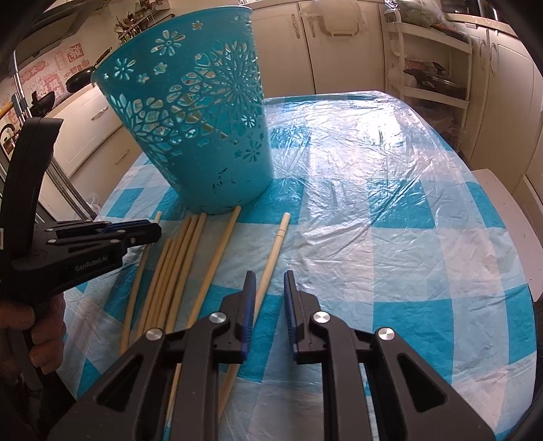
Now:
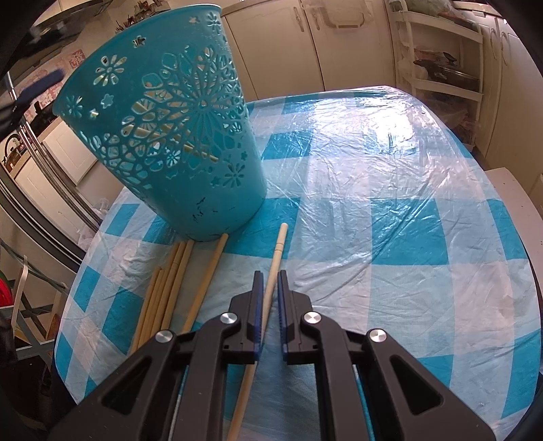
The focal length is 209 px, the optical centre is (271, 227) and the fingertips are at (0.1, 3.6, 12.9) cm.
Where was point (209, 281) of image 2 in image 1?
[225, 247]
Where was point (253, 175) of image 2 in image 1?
[266, 155]
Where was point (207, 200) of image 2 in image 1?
[228, 170]
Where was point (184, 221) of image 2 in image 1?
[203, 191]
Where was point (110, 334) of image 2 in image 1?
[113, 310]
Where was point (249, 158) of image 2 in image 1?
[264, 140]
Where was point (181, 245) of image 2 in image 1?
[193, 218]
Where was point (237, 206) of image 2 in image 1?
[252, 179]
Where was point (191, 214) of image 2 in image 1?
[212, 184]
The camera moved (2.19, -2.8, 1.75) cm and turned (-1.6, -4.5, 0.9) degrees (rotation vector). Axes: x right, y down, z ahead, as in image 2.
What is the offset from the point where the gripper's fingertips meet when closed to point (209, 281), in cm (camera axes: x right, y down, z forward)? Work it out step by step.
Match in image 1: (225, 247)
Lens distortion: small
With the camera's turn undone = (225, 247) rotated by (1.6, 4.5, -0.9) degrees = (242, 241)
Disparity in y = 241 − 281 = -40 px
Pixels from centre = 241 − 227 = 14 px
Depth = (focal length × move down − pixels from centre × move ahead) / disparity = (209 × (-2.8) − 14 × 1.75) / (-40) = (-585.2 − 24.5) / (-40) = -609.7 / (-40) = 15.2 cm
Right of the camera ≈ -4.7 cm
Down from the camera ≈ 4.2 cm
Offset = (right, down, depth) − fingertips = (-4.7, 4.2, 15.2) − (0.1, 3.6, 12.9) = (-4.8, 0.6, 2.3) cm
Would the fingertips close on that exact spot? no
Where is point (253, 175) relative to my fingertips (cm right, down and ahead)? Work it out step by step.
Match in image 1: (266, 155)
Lens distortion: small
With the camera's turn undone = (266, 155) rotated by (1.6, 4.5, -0.9) degrees = (281, 148)
Disparity in x = 281 − 253 = 28 px
Pixels from centre = 281 − 271 = 10 px
Depth = (focal length × move right − pixels from centre × move ahead) / disparity = (209 × 2.19 − 10 × 1.75) / 28 = (457.71 − 17.5) / 28 = 440.21 / 28 = 15.7 cm
Right of the camera = (x − centre x) × depth / focal length = (253 − 271) × 15.7 / 209 = -1.4 cm
Down from the camera = (y − centre y) × depth / focal length = (175 − 227) × 15.7 / 209 = -3.9 cm
Offset = (right, down, depth) − fingertips = (-1.4, -3.9, 15.7) − (0.1, 3.6, 12.9) = (-1.5, -7.5, 2.8) cm
Would the fingertips close on that exact spot? no
